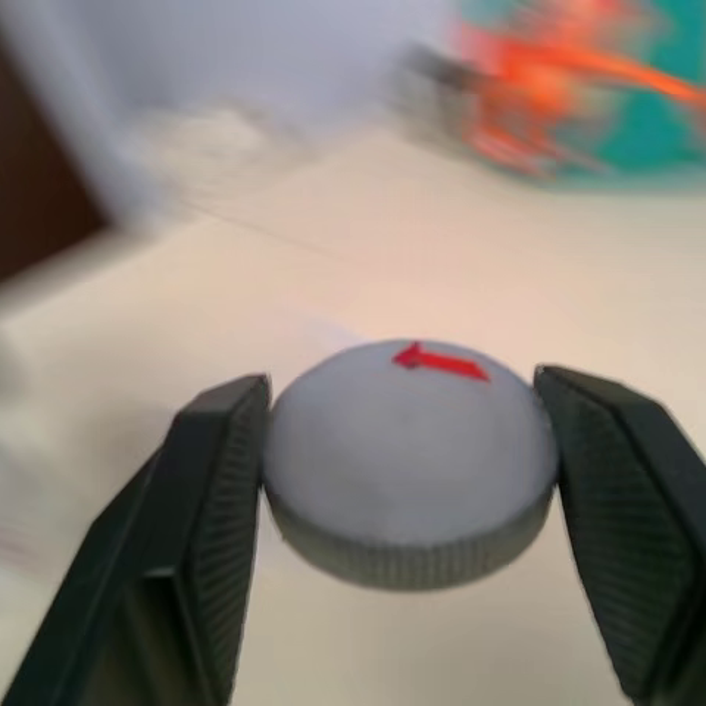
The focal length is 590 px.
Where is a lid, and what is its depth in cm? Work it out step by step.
Pixel: (408, 458)
Edge pixels: (265, 448), (555, 483)
Apparent size = sqrt((555 - 265)^2 + (483 - 448)^2) = 292 px
Real size: about 4.3 cm
Depth = focal length * real size / apparent size = 590 * 4.3 / 292 = 8.7 cm
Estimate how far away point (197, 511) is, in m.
0.06
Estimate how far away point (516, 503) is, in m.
0.08
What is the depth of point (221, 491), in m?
0.07
